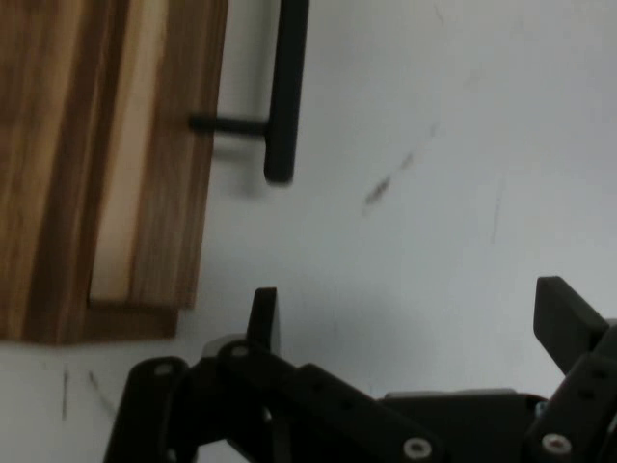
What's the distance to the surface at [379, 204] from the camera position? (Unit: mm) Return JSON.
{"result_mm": 344}
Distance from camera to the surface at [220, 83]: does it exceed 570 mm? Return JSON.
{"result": false}
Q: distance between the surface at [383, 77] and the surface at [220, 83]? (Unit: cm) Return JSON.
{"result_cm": 10.1}
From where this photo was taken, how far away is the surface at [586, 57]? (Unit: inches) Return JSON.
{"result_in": 13.9}
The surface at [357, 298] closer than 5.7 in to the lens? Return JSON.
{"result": false}
